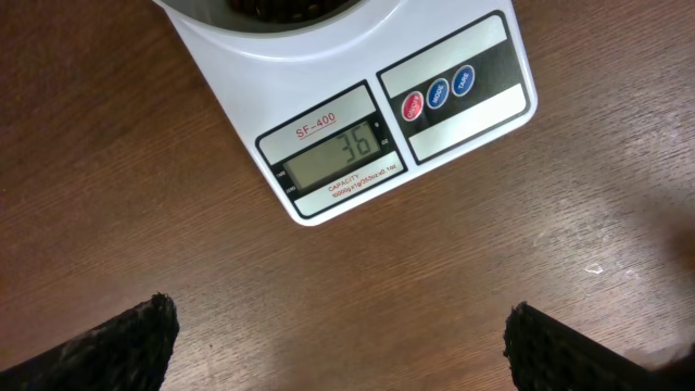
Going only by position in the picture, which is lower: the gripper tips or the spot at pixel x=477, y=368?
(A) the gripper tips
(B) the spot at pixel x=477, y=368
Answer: (B) the spot at pixel x=477, y=368
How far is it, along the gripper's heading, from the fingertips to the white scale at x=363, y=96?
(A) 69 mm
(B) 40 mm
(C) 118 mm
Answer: (C) 118 mm
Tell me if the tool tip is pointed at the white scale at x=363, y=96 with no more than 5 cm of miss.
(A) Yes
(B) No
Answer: (A) Yes
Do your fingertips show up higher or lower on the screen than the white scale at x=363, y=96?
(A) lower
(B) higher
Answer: (A) lower
